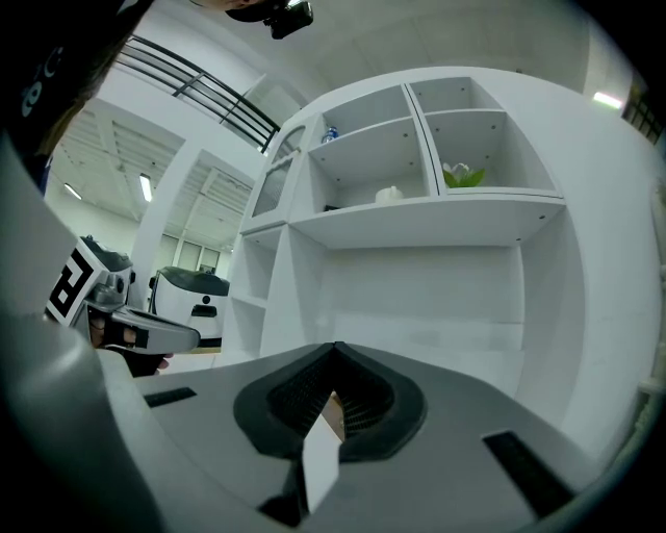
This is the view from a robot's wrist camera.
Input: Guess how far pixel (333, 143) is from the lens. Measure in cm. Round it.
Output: 47 cm
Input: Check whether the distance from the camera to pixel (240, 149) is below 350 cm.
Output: yes
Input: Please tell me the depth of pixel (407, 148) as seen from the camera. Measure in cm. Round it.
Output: 44 cm
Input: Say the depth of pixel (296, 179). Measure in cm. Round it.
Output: 49 cm
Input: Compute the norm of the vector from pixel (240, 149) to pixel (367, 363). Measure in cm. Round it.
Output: 237 cm
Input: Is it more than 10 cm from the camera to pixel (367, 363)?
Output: no
